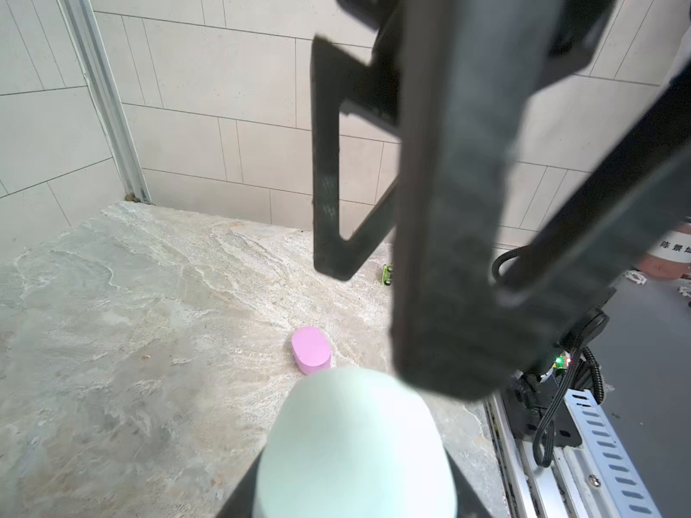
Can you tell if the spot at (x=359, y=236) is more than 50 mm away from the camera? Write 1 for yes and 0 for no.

1

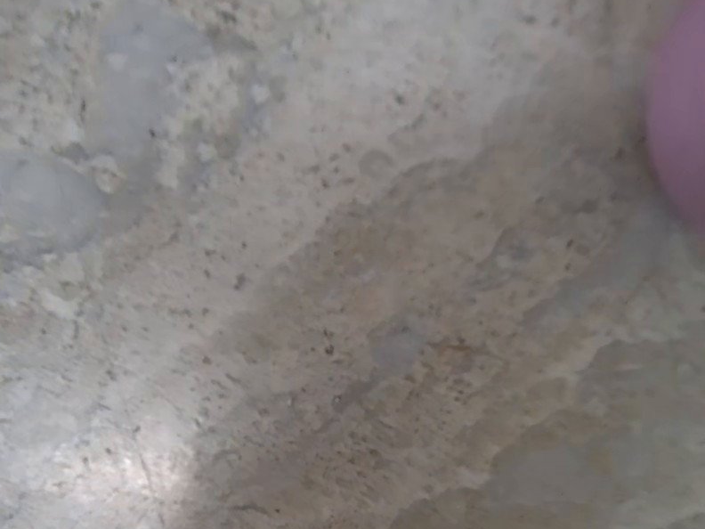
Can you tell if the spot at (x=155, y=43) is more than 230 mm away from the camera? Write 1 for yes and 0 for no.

0

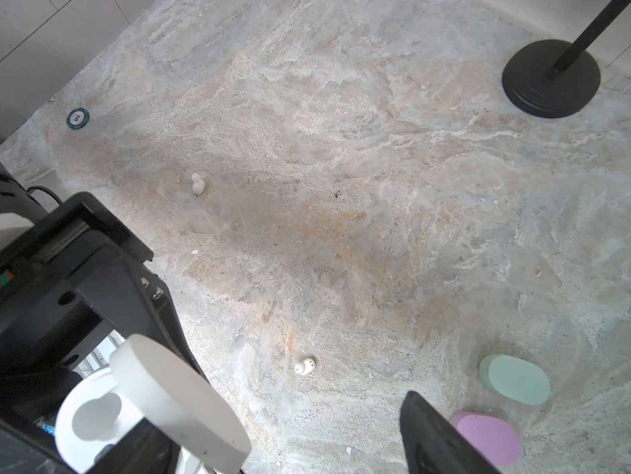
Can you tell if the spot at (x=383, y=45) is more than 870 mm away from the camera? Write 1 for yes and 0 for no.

0

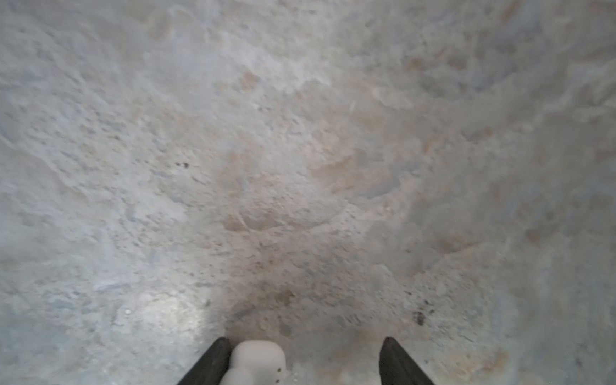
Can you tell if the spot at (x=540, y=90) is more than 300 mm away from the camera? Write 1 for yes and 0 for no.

0

